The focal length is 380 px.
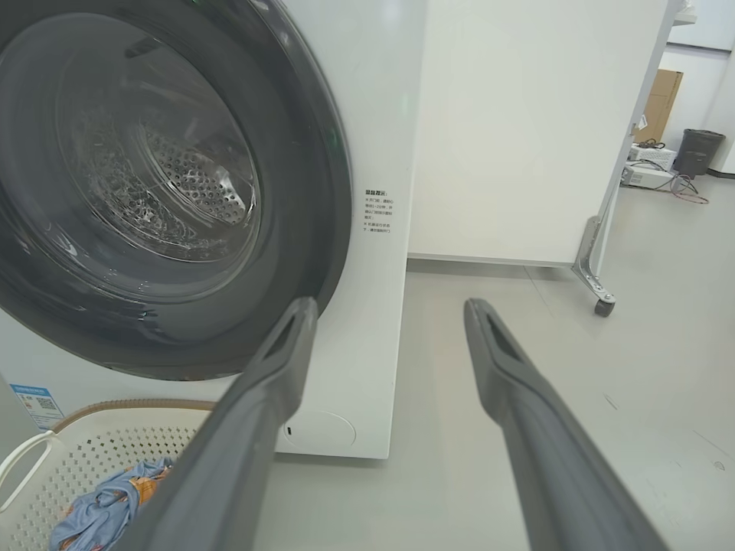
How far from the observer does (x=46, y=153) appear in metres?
0.402

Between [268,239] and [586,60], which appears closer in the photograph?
[268,239]

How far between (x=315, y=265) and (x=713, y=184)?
3103 mm

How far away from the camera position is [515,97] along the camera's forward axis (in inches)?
36.05

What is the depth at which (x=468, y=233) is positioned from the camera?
1.074 meters

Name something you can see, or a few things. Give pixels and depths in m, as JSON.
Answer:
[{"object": "dark bin", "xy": [698, 151], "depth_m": 2.466}, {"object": "castored leg", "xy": [602, 308], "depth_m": 0.986}, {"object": "cardboard box", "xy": [659, 103], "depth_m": 2.609}]

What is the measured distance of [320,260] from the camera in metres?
0.365

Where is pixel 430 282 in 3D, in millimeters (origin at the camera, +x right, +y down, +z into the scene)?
(186, 21, 1124)

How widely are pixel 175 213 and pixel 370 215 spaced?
0.229m

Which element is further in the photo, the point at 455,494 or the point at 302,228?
the point at 455,494

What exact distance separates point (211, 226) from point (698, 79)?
11.475 ft

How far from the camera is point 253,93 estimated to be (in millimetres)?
319

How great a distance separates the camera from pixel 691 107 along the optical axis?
2.624 meters

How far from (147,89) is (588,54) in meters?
0.930

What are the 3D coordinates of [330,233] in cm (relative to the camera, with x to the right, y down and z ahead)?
(-3.5, -3.9, 34.9)

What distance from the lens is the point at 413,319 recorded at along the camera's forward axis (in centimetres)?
95.4

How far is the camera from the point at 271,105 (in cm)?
32.0

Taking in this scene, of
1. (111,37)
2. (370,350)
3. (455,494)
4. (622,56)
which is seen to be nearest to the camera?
(111,37)
